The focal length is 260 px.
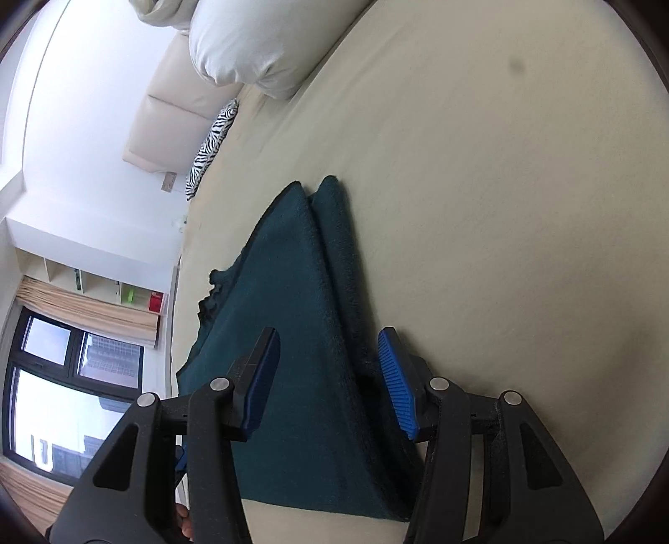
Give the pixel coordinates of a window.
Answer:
(62,377)

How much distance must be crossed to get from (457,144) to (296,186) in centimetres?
13.8

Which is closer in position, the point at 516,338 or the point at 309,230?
the point at 516,338

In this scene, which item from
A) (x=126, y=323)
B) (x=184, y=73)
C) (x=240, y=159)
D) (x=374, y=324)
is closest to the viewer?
(x=374, y=324)

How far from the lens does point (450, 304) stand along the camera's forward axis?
0.10 meters

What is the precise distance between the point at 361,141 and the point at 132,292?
270.5 cm

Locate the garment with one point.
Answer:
(293, 334)

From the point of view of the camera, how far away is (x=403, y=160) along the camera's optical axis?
0.13m

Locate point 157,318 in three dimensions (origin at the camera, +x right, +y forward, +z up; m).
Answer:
(-1.691, 2.197, -0.460)

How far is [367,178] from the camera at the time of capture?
0.15 metres

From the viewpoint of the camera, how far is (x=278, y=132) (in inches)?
12.59

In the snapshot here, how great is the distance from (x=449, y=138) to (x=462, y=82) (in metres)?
0.04

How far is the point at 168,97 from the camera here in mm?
1057

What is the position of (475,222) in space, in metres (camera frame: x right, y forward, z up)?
(0.060, 0.092, 0.020)

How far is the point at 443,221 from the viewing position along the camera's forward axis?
4.13 inches

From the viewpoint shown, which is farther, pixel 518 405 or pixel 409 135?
pixel 409 135

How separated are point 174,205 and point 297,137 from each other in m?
2.03

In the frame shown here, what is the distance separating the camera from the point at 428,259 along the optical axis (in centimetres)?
10.8

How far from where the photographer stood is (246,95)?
876mm
